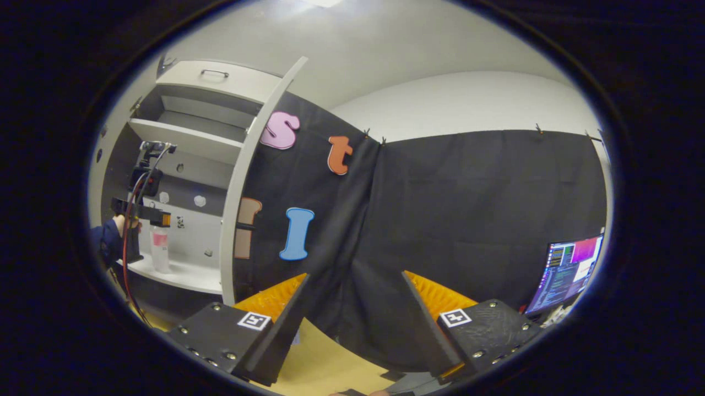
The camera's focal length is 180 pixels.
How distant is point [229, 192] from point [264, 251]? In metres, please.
0.730 m
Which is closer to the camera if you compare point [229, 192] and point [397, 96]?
Point [229, 192]
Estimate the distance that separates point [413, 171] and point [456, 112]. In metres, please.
0.640 m
